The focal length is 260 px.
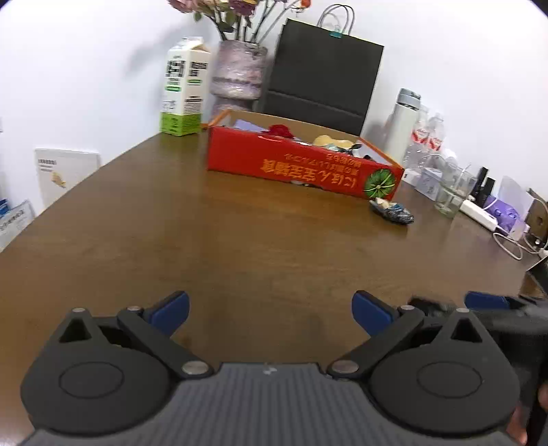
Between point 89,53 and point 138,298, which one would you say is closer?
point 138,298

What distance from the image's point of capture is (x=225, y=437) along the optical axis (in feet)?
0.119

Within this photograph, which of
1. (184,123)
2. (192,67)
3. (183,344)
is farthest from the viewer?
(184,123)

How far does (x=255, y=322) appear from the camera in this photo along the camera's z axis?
176 mm

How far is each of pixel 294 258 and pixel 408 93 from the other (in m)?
0.532

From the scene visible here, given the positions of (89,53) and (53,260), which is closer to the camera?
(53,260)

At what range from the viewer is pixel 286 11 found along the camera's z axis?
502 millimetres

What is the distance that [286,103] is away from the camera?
1.838 feet

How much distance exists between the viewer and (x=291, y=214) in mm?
319

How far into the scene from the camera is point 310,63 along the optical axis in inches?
20.01

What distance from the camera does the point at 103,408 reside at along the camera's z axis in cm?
3.7

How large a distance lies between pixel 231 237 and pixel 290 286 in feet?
0.265

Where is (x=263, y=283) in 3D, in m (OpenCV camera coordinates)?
(-0.006, 0.045, 0.211)

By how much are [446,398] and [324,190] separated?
0.388m

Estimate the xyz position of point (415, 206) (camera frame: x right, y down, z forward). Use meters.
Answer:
(0.296, -0.049, 0.465)

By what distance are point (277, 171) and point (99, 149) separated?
748 millimetres

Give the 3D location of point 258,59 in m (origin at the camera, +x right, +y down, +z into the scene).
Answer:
(-0.030, -0.402, 0.510)

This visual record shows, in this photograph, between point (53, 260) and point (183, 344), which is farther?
point (53, 260)

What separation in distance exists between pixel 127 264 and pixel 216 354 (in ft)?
0.360

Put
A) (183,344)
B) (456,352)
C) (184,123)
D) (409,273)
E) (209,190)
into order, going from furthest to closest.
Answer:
1. (184,123)
2. (209,190)
3. (409,273)
4. (183,344)
5. (456,352)

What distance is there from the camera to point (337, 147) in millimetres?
475

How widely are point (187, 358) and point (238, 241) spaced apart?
0.626ft

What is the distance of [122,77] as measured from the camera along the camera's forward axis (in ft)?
1.988
